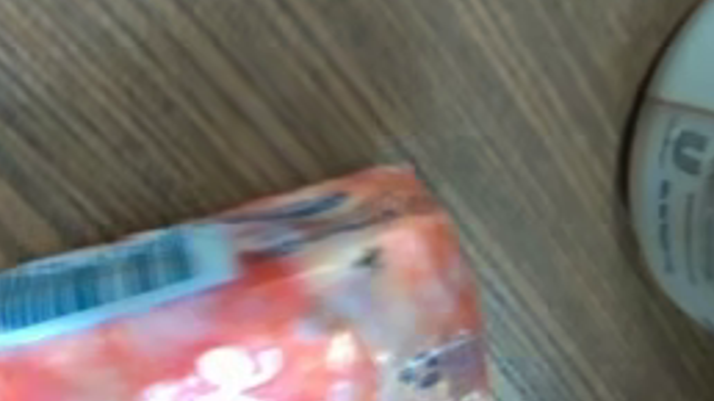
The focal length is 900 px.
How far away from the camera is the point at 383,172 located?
4.69 inches

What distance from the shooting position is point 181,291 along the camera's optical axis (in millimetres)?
92

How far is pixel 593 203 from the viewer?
14.1 cm

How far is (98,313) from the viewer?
0.090 meters

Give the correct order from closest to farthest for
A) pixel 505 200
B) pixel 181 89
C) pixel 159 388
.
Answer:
pixel 159 388 → pixel 181 89 → pixel 505 200

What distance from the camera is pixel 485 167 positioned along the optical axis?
5.18 inches

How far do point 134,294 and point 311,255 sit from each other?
0.018 metres

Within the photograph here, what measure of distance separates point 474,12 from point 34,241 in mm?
65

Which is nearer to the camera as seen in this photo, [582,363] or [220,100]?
[220,100]

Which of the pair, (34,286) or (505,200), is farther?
(505,200)

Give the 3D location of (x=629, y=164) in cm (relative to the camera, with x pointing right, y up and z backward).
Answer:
(4.3, 0.6, -14.0)

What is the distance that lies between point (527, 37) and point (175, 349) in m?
0.068

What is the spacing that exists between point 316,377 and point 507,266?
0.053 metres

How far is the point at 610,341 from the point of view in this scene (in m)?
0.152

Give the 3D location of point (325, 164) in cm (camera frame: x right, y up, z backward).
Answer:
(-0.4, 0.5, -12.2)

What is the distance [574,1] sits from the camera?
129 mm

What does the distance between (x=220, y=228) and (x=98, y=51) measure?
0.087 ft

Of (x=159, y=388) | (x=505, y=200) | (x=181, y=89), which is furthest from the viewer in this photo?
(x=505, y=200)

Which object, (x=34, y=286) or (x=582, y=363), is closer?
(x=34, y=286)

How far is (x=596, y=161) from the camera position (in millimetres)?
139

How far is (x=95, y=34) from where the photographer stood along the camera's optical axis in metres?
0.107

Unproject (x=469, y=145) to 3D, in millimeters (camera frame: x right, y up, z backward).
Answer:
(16, 8, -129)

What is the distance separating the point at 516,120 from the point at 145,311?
64 millimetres
